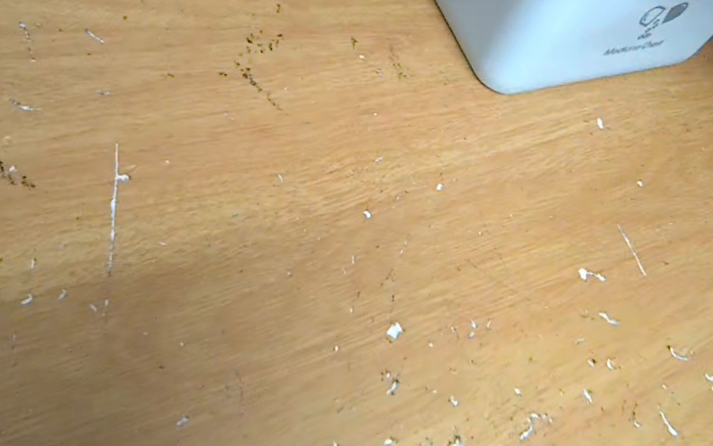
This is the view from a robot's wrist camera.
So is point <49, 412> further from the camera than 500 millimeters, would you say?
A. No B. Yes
A
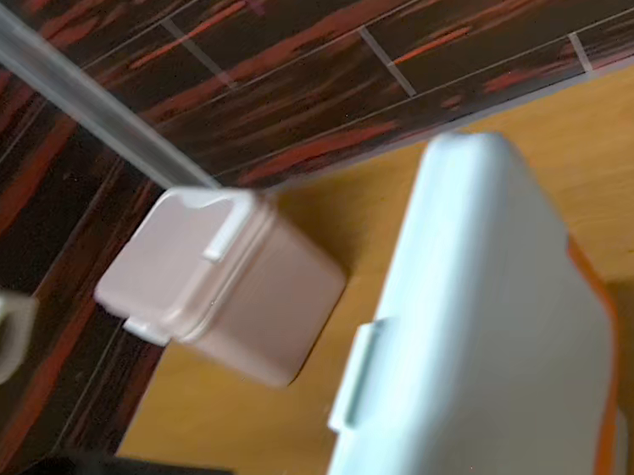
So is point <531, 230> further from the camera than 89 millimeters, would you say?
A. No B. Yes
B
